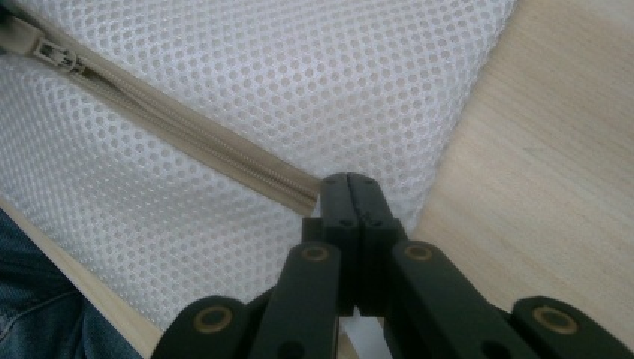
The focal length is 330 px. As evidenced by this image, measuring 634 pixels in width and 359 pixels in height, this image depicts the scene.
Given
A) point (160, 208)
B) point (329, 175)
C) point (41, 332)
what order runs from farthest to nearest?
point (41, 332), point (160, 208), point (329, 175)

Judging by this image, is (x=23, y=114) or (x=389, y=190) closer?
(x=389, y=190)

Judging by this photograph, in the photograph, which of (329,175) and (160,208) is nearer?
(329,175)

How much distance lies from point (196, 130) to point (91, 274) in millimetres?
71

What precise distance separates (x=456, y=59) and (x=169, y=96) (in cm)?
10.1

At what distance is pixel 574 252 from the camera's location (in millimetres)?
103

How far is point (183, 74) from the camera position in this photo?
4.60 inches

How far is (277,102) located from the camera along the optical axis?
115 mm

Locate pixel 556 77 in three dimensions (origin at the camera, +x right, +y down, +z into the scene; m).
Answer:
(0.080, -0.034, 0.107)

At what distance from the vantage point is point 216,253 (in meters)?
0.116

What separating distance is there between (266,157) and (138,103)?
0.188 ft

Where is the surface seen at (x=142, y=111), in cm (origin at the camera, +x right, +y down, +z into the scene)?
(-6.3, -2.5, 11.8)

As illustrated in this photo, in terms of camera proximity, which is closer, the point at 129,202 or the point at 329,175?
the point at 329,175

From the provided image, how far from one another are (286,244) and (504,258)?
72 mm

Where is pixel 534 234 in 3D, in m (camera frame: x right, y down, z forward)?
(0.071, 0.018, 0.106)

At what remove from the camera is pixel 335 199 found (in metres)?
0.082

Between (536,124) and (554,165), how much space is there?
0.014 metres

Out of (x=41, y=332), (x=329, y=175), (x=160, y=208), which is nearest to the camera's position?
(x=329, y=175)

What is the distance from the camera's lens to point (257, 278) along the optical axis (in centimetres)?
9.8

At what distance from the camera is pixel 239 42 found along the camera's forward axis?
12.0cm

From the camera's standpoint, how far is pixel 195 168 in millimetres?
112

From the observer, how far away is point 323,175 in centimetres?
9.9

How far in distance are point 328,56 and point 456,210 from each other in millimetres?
70
